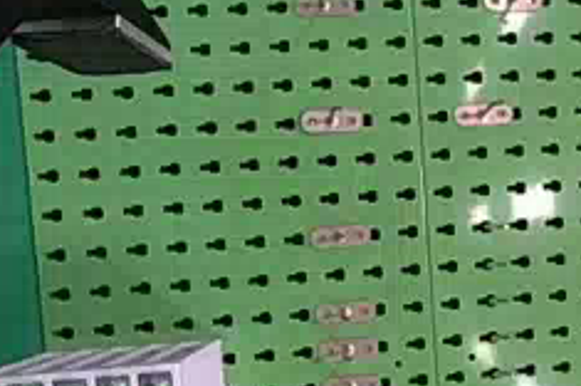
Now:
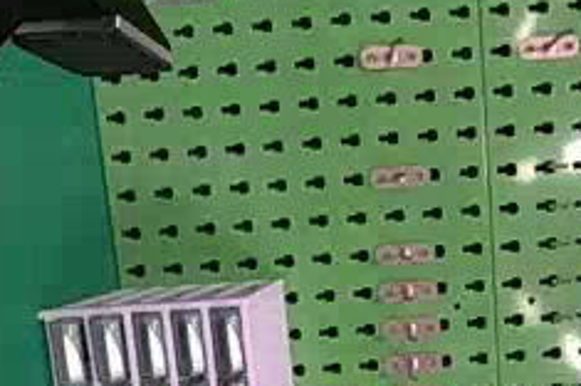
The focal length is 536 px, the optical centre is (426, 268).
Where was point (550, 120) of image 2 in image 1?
[486, 182]
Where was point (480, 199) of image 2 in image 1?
[420, 258]
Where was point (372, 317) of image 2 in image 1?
[312, 377]
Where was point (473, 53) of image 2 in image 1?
[411, 118]
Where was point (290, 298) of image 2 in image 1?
[228, 358]
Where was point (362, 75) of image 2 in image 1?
[303, 138]
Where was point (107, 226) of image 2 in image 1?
[33, 286]
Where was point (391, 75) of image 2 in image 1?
[332, 138]
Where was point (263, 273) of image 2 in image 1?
[200, 333]
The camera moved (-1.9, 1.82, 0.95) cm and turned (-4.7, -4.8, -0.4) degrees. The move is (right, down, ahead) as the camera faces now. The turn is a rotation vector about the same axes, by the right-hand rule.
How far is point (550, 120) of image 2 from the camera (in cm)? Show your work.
In image 1: (486, 182)
Lens distortion: small
Without the rotation = (486, 182) rotated by (4.7, 4.8, 0.4) degrees = (534, 135)
Parallax in x = 534 - 550 = -16 px
Pixels from centre = 534 - 426 = 108 px
Depth = (focal length * move right - pixels from centre * move ahead) / parallax = (536 * (-1.9) - 108 * 0.95) / (-16) = (-1018.4 - 102.6) / (-16) = -1121 / (-16) = 70.1 cm
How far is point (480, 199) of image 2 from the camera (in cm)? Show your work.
In image 1: (420, 258)
Lens distortion: small
Without the rotation = (420, 258) rotated by (4.7, 4.8, 0.4) degrees = (465, 214)
Parallax in x = 465 - 480 = -15 px
Pixels from centre = 465 - 426 = 39 px
Depth = (focal length * move right - pixels from centre * move ahead) / parallax = (536 * (-1.9) - 39 * 0.95) / (-15) = (-1018.4 - 37.05) / (-15) = -1055.45 / (-15) = 70.4 cm
